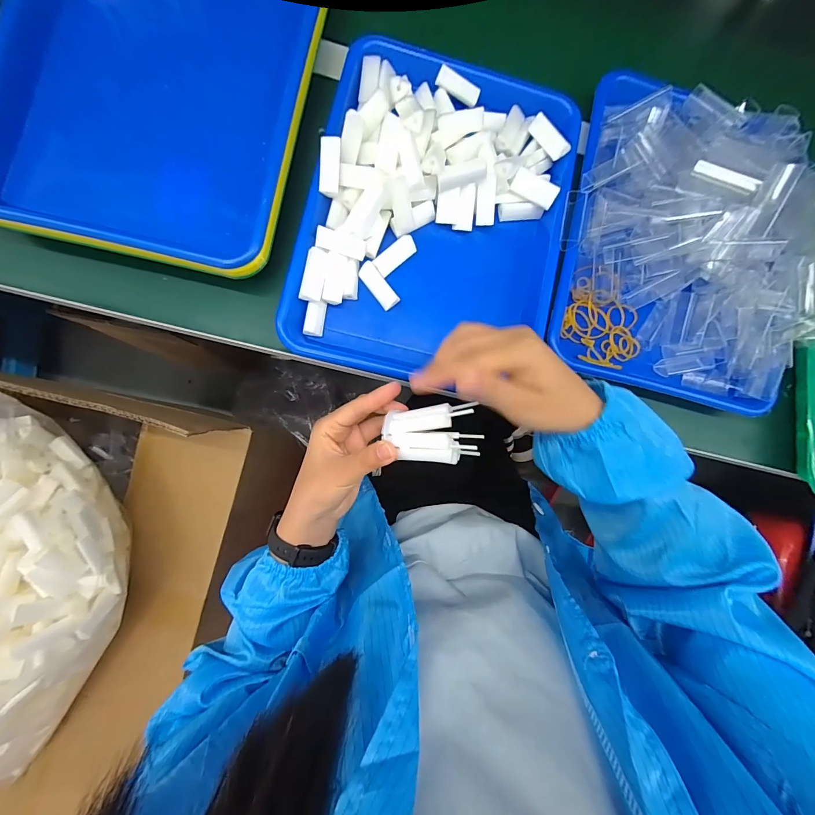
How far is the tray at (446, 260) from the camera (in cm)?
36.0
